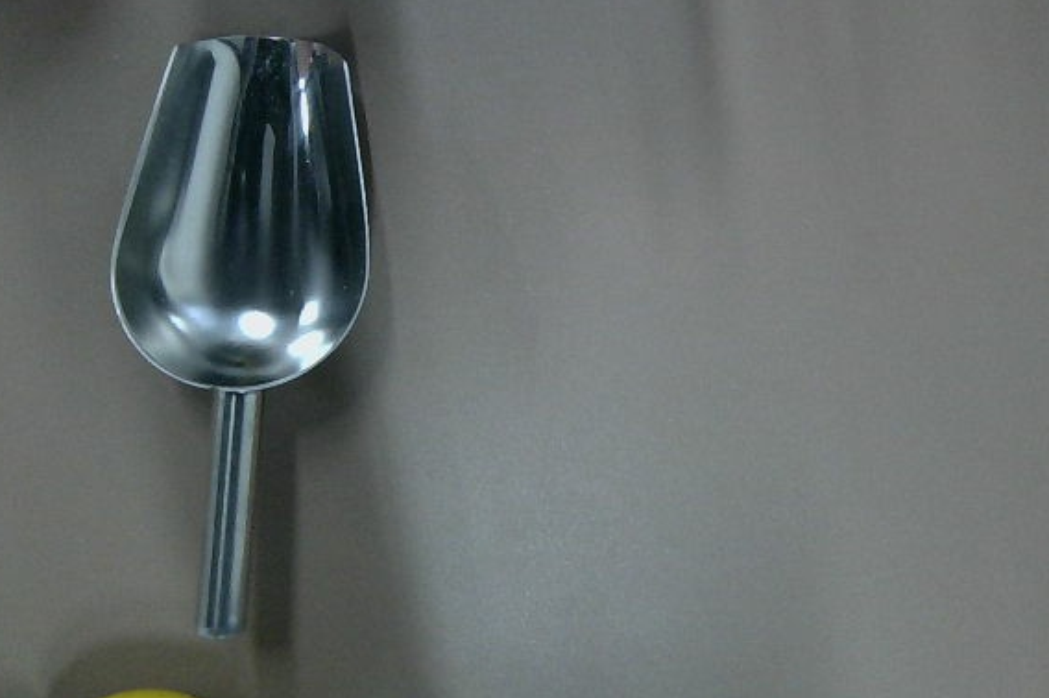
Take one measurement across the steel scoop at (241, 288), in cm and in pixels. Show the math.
Real size ≈ 23.5 cm
Edge pixels: (241, 37), (241, 628)
Size in the image = 628 - 37 = 591 px
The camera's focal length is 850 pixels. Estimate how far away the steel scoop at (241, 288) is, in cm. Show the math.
Distance from the camera = focal length · real size / size in the image = 850 · 23.5 / 591 = 33.8 cm
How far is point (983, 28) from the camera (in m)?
0.381
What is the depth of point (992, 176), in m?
0.387
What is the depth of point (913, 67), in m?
0.380
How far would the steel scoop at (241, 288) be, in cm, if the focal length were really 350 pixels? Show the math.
Distance from the camera = focal length · real size / size in the image = 350 · 23.5 / 591 = 13.9 cm
